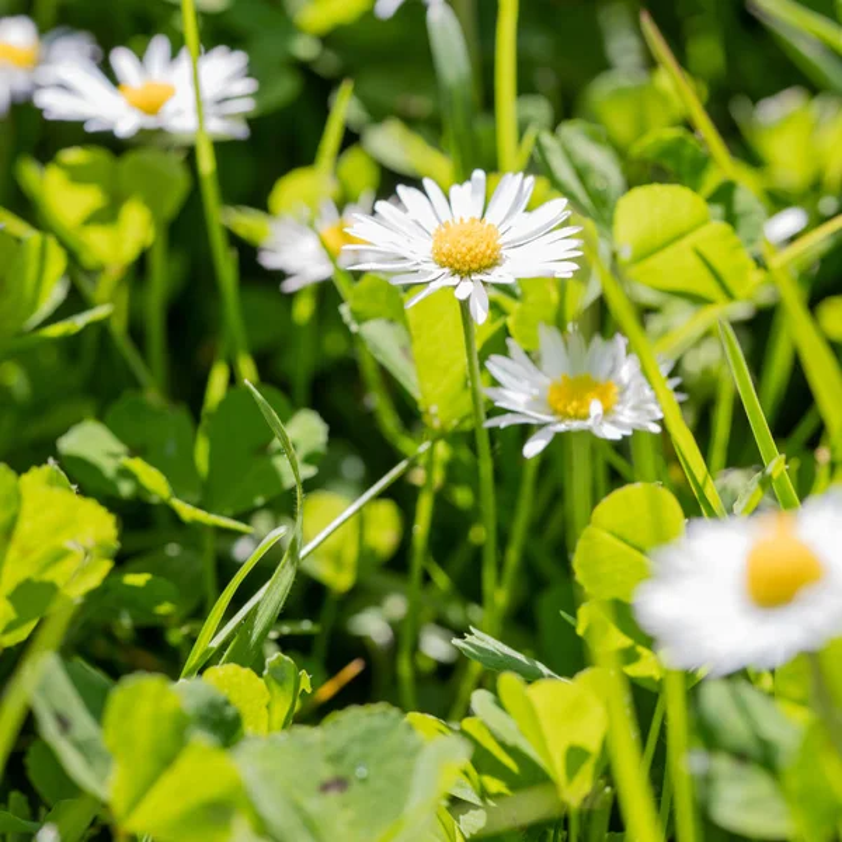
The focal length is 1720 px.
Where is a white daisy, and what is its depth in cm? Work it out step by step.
Pixel: (468, 237)
Edge pixels: (350, 246), (577, 240)
Span in the image = sqrt((577 - 350)^2 + (246 - 240)^2) = 227 px
Real span ≈ 2.4 cm
Distance from the camera = focal length * real span / span in the image = 1720 * 2.4 / 227 = 18.2 cm
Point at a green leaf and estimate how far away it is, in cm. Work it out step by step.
Pixel: (223, 604)
Edge pixels: (181, 677), (279, 526)
Span in the image = sqrt((279 - 181)^2 + (677 - 526)^2) = 180 px
Real span ≈ 1.8 cm
Distance from the camera = focal length * real span / span in the image = 1720 * 1.8 / 180 = 17.2 cm
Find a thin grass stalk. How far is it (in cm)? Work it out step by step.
Pixel: (417, 585)
Edge pixels: (406, 709), (434, 442)
Span in the image = sqrt((434 - 406)^2 + (709 - 442)^2) = 268 px
Real span ≈ 3.1 cm
Distance from the camera = focal length * real span / span in the image = 1720 * 3.1 / 268 = 19.9 cm
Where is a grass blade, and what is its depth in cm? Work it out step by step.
Pixel: (757, 417)
Edge pixels: (722, 322), (790, 508)
Span in the image = sqrt((790 - 722)^2 + (508 - 322)^2) = 198 px
Real span ≈ 2.0 cm
Distance from the camera = focal length * real span / span in the image = 1720 * 2.0 / 198 = 17.4 cm
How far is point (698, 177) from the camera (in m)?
0.218
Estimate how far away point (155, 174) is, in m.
0.234
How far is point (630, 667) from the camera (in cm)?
16.8
